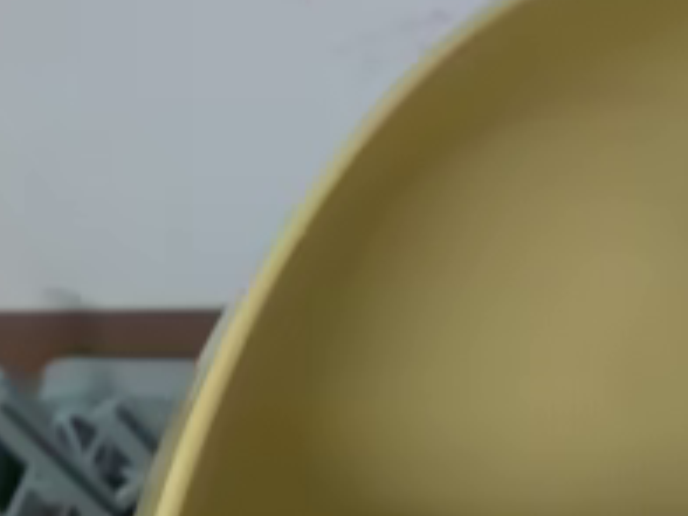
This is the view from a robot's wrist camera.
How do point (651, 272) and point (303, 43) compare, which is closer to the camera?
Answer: Point (651, 272).
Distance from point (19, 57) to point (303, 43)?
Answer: About 4.5in.
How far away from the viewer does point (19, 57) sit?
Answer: About 16.2in.
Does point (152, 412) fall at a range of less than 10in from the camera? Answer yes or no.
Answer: No.
